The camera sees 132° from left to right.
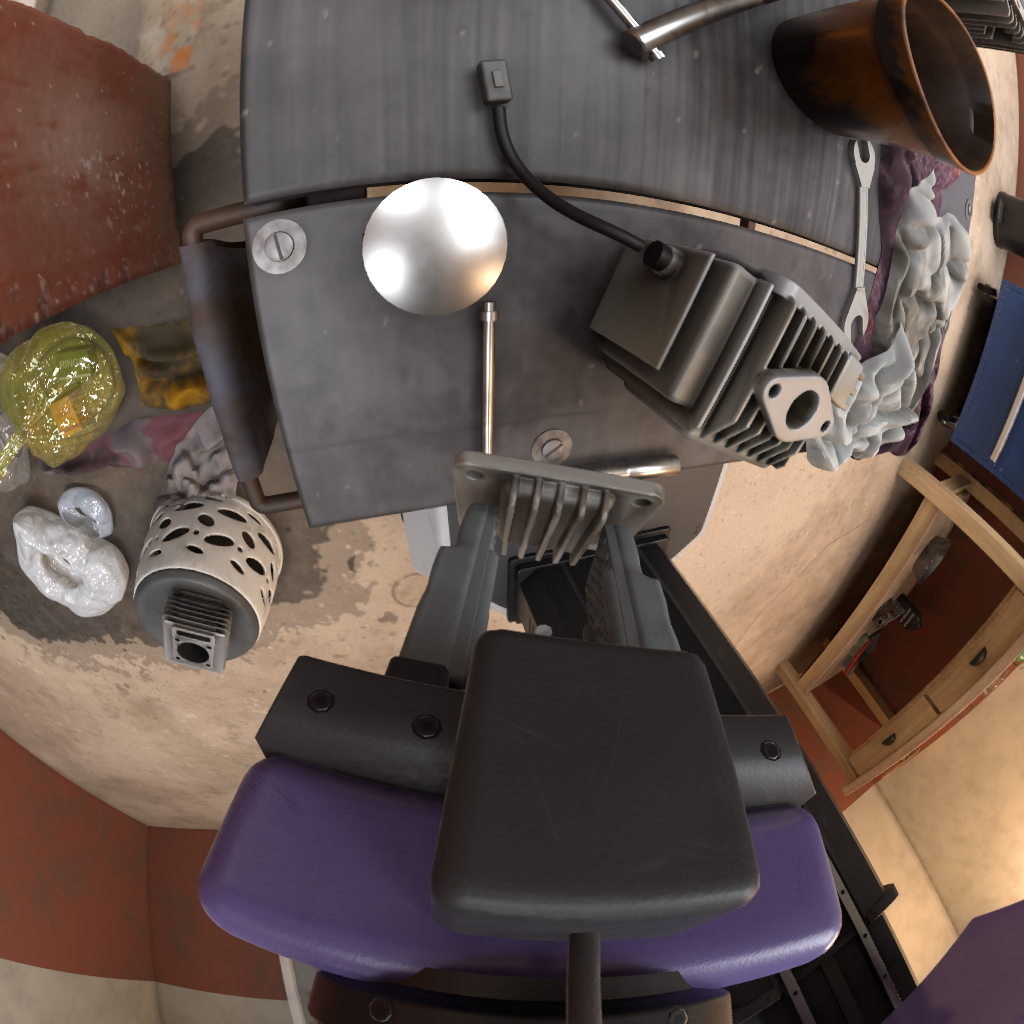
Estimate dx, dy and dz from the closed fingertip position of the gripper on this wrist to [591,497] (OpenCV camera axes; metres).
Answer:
(0.013, -0.017, -0.023)

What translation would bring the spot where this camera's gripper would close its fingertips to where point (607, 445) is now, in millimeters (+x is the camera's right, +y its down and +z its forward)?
(44, -51, 95)

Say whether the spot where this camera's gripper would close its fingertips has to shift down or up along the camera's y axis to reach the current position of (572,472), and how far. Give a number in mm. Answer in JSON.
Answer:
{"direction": "up", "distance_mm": 25}

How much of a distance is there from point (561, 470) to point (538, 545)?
0.048 meters

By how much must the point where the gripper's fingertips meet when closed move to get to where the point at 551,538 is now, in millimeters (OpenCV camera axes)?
(3, -3, 8)

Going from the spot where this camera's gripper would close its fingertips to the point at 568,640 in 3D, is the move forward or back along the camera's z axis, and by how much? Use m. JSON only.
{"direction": "back", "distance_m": 0.103}

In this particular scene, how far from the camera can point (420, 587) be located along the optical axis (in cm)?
91.4

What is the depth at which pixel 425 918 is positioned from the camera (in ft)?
0.119

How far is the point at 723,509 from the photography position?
1.061 meters

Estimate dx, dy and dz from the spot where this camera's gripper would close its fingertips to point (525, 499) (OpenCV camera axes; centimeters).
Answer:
(-0.7, -1.6, -2.1)

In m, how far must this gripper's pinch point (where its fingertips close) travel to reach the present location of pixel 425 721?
0.099

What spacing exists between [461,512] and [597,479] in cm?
5.8

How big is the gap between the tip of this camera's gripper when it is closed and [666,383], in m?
0.078

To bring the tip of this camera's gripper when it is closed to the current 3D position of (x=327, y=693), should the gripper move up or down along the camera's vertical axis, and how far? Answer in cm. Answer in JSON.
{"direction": "down", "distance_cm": 1.7}

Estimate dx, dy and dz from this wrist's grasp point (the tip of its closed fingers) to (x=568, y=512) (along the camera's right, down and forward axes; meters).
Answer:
(0.006, -0.012, -0.016)

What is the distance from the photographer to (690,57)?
12.0 centimetres

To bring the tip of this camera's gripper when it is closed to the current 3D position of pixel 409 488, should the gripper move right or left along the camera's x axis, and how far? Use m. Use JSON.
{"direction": "left", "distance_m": 0.066}

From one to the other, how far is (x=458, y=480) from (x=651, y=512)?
65mm

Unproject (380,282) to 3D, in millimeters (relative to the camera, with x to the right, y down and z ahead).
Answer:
(-43, -76, 129)

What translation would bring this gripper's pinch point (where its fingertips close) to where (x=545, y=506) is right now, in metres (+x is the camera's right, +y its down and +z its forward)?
(-0.001, -0.014, -0.018)
